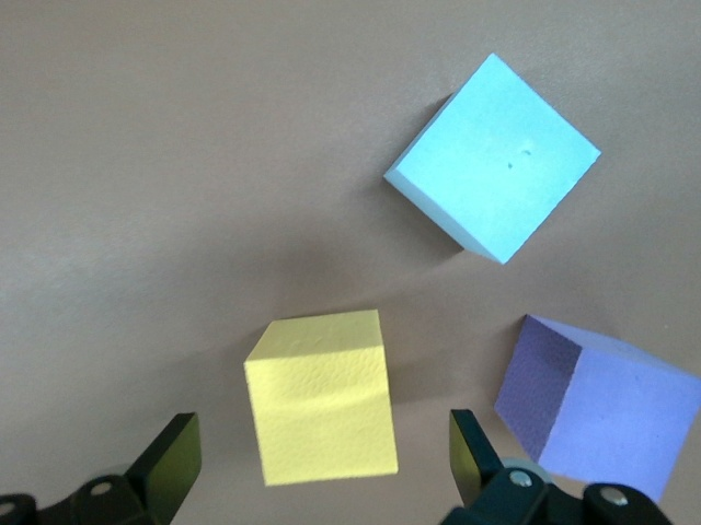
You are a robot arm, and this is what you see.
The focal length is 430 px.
What's the distance from my viewpoint to pixel (91, 440)?
1: 25.1 cm
2: 15.3 cm
1: 25.1 cm
What depth does the camera see pixel (346, 385) at?
1: 33.6 cm
2: 18.0 cm
2: 18.0 cm
Measure how far pixel (77, 290) and pixel (346, 385) are from each other.
1: 24.1 cm
2: 16.8 cm
2: 16.8 cm
